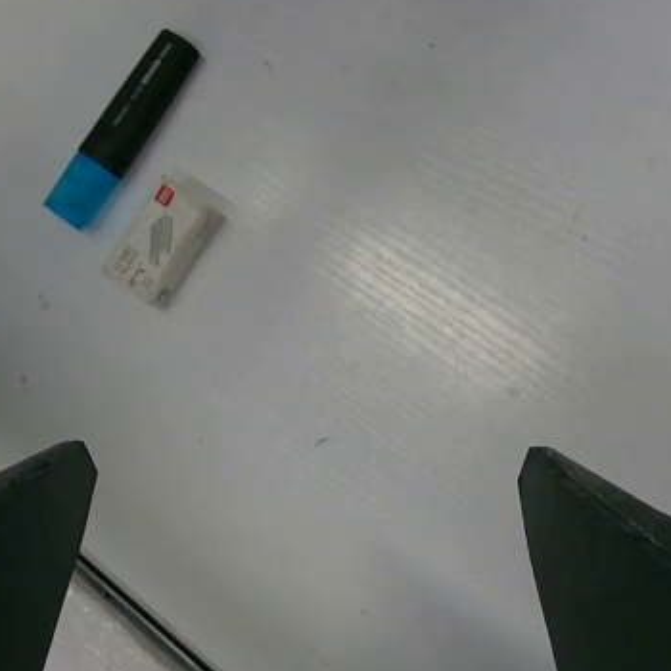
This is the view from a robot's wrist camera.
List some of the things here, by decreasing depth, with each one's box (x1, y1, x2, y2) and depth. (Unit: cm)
1. black and blue highlighter: [44, 31, 199, 230]; 35.9 cm
2. white eraser: [104, 176, 224, 307]; 34.3 cm

